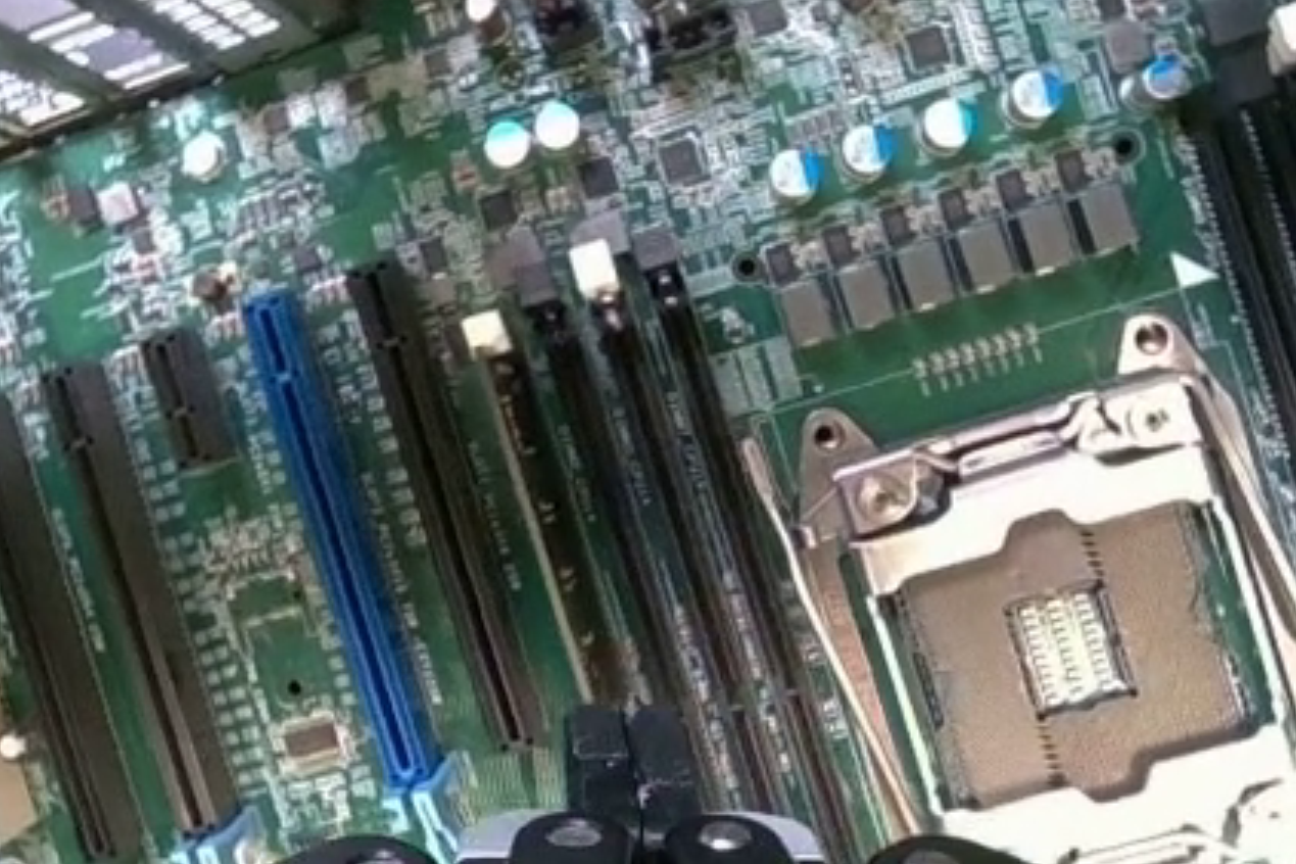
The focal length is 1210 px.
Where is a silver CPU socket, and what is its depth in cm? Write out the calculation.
Position in the image: (1073, 641)
Edges: (885, 719), (1291, 572)
Apparent span = √((1291 - 885)² + (719 - 572)²) = 432 px
Real span ≈ 7.2 cm
Distance = focal length × real span / apparent span = 1210 × 7.2 / 432 = 20.2 cm
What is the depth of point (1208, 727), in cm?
20.3
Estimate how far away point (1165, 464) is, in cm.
19.7
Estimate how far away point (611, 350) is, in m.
0.210
